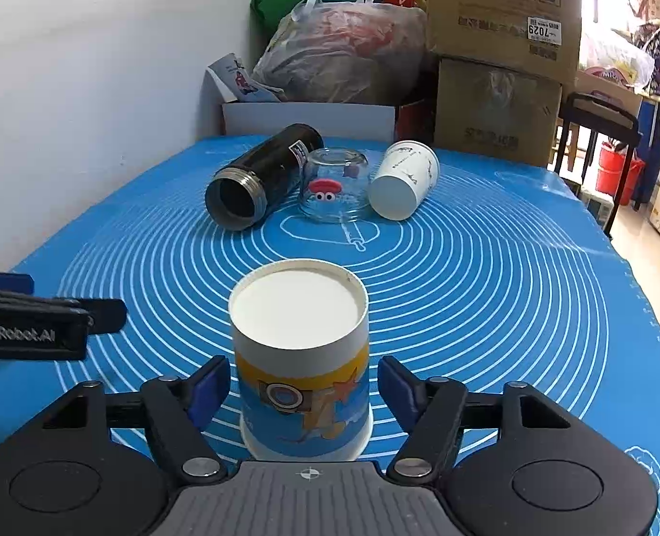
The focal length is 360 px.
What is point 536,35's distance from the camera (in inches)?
15.79

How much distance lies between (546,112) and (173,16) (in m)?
0.697

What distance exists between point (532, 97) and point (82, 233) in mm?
737

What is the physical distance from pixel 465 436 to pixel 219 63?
0.700 meters

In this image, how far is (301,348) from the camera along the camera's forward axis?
111mm

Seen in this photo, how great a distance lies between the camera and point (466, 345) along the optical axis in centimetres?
22.0

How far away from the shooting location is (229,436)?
165 millimetres

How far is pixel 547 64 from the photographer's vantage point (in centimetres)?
42.3

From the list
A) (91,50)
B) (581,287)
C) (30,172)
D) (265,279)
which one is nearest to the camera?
(265,279)

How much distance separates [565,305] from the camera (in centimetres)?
25.0

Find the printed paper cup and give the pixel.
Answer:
(304, 361)

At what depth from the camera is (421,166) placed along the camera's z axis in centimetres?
35.1

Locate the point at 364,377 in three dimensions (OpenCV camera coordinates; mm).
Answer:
(14, 43, 137)

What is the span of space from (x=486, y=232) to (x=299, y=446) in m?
0.294

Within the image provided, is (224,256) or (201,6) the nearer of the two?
(224,256)

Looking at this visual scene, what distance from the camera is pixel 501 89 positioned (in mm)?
540

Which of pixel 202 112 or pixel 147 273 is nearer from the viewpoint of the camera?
pixel 147 273

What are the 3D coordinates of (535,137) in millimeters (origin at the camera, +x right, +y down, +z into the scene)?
(388, -246, 563)
